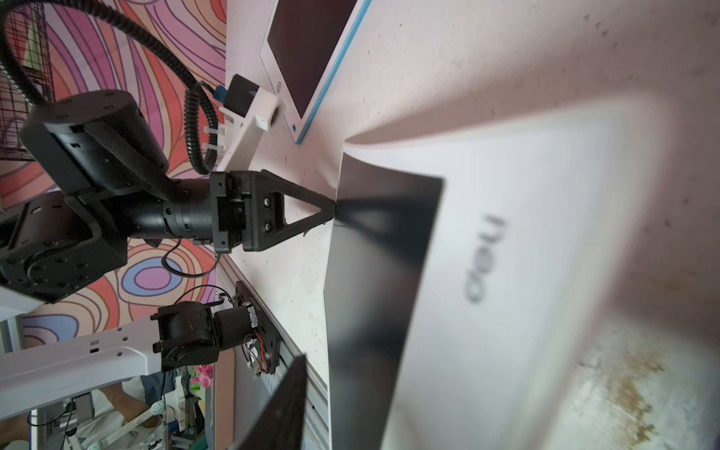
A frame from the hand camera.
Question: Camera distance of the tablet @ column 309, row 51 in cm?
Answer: 30.4 cm

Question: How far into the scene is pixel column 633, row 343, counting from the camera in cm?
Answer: 11.5 cm

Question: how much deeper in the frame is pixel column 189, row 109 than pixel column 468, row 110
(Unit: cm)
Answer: 4.7 cm

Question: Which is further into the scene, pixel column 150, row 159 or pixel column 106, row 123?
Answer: pixel column 150, row 159

